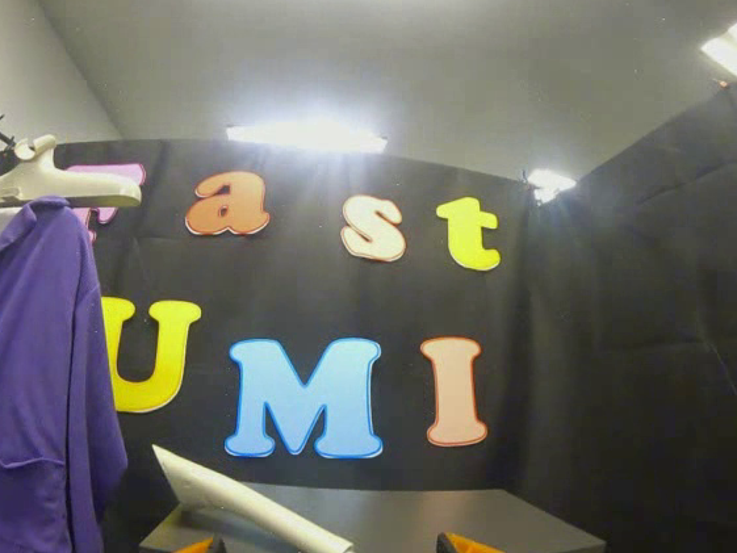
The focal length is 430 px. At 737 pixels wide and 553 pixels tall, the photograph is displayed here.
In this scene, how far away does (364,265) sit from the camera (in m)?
1.098

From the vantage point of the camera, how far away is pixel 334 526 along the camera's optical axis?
422 mm

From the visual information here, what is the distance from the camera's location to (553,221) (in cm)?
126.0

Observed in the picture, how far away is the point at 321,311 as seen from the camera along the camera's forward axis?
1.013 m

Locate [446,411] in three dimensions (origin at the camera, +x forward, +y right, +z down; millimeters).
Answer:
(953, 188, 357)

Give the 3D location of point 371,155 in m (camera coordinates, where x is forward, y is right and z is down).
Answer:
(1.313, 0.014, -0.440)

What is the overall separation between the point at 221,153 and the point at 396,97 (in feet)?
6.200

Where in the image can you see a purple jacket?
(3, 422)

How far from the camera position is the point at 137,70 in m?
2.373

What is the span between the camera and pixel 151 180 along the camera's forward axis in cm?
111.0

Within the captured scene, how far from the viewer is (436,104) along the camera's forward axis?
8.931 feet

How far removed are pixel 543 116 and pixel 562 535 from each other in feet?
9.728

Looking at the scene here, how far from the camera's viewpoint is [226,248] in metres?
1.051

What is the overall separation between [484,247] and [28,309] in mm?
1103

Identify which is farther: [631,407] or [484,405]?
[484,405]

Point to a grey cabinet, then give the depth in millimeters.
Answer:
[476, 520], 462 millimeters

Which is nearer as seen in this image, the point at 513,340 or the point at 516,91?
the point at 513,340

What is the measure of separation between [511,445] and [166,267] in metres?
1.007

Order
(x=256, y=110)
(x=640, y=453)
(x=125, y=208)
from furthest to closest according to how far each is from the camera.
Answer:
(x=256, y=110) > (x=125, y=208) > (x=640, y=453)

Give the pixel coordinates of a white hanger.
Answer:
[40,183]
